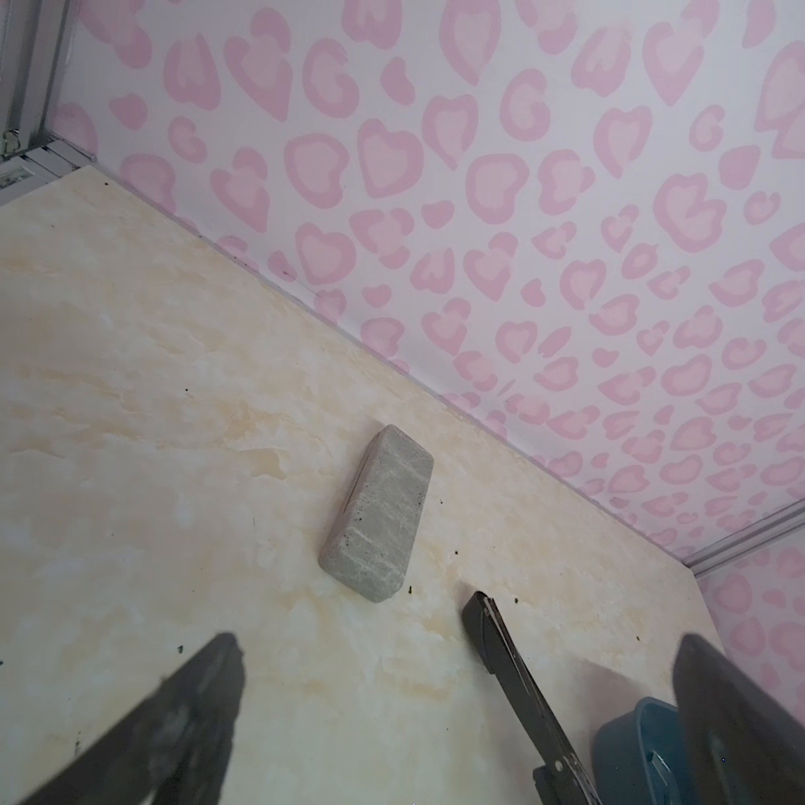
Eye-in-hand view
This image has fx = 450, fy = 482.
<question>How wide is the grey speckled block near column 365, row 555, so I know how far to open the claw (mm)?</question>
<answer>Around 69 mm</answer>
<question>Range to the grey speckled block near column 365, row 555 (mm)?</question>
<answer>Around 364 mm</answer>
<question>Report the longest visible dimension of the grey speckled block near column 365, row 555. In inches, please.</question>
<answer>Around 6.1 in</answer>
